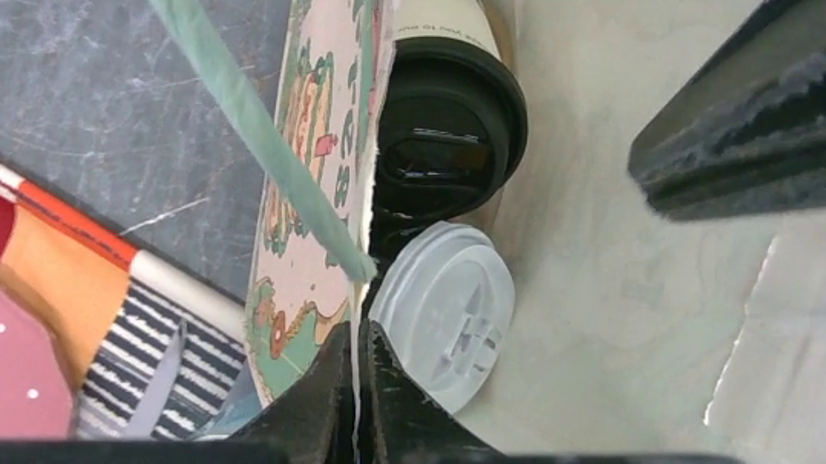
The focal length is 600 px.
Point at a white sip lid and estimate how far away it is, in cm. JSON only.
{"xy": [442, 307], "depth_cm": 25.2}
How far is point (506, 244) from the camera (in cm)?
28.8
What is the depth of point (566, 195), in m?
0.259
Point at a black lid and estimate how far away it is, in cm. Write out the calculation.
Location: (452, 120)
Opposite edges: (446, 218), (459, 41)
Size in pixels = sqrt((459 - 446)^2 + (218 - 41)^2) = 177 px
Physical size: about 7.1 cm
Depth = focal length * physical size / size in pixels = 600 * 7.1 / 177 = 24.1 cm
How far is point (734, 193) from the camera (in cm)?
7.3
